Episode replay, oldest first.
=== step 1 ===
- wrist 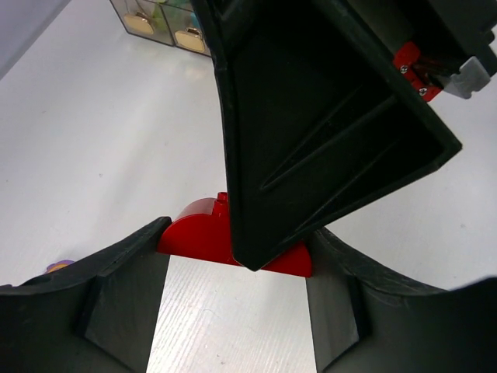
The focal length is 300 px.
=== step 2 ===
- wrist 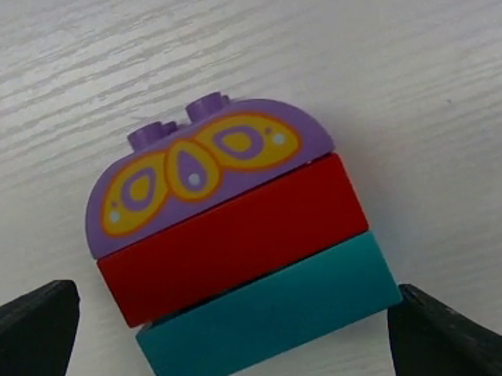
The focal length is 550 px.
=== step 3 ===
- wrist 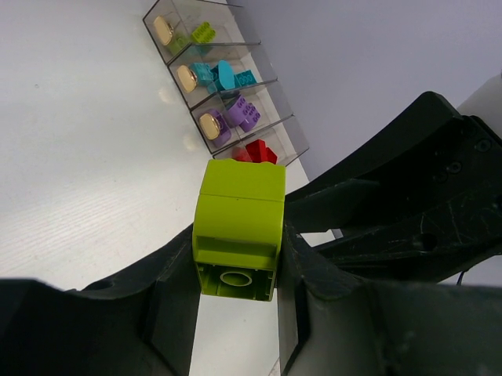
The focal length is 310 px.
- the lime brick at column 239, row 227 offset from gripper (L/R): Right 3 millimeters
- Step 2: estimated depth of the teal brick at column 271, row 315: 129 millimeters
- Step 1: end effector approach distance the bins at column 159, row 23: 328 millimeters
